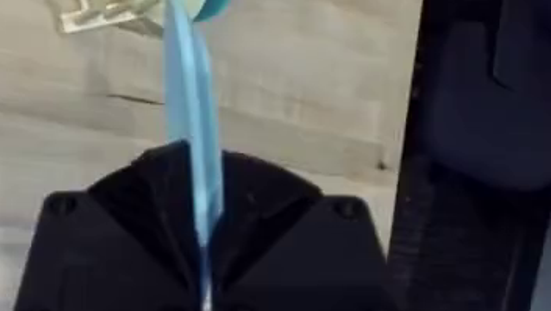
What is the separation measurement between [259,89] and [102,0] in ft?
0.593

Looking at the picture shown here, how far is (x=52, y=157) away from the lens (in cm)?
45.1

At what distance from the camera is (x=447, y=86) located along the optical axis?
1.314m

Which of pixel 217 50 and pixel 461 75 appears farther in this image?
pixel 461 75

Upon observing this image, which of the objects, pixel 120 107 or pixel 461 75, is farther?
pixel 461 75

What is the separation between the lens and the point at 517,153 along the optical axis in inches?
57.78

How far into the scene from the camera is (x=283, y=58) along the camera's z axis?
589 mm

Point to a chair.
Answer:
(506, 96)

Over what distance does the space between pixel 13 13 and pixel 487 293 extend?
231.4 cm

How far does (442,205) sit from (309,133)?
170.9 cm

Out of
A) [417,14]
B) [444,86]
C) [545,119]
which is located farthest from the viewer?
[545,119]

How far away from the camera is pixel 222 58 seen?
546 mm

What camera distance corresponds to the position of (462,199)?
2286 millimetres

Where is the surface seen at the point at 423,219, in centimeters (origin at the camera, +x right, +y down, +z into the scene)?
(52.3, 22.6, 215.6)

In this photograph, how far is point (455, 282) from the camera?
227.5 cm

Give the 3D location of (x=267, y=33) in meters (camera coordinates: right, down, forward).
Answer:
(-0.008, -0.124, 0.577)

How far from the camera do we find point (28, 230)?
0.443 metres

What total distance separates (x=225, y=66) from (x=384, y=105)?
0.220 m

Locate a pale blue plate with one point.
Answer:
[194,114]
